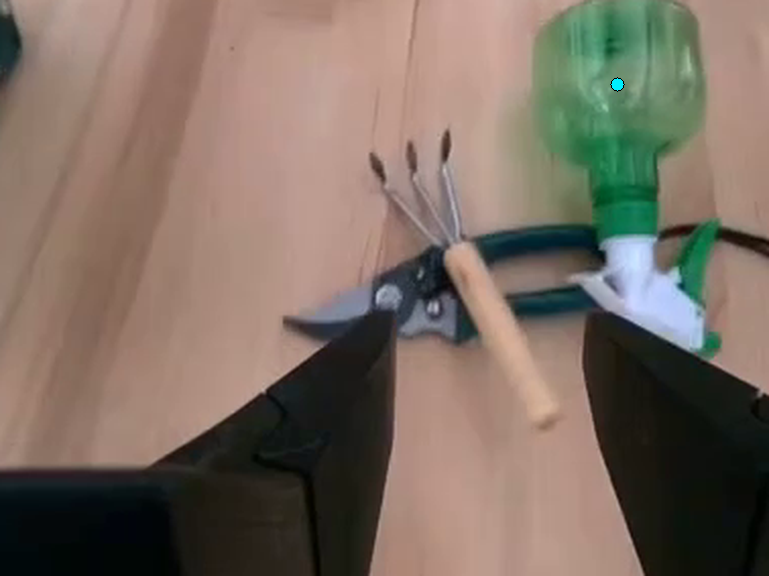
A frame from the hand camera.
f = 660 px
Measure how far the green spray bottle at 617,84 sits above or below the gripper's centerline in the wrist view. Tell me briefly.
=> 14 millimeters up relative to the gripper axis.
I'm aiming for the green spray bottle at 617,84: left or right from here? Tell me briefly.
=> Right, judging by the image.
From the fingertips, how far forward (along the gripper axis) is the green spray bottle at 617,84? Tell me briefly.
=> 226 millimeters from the fingertips.
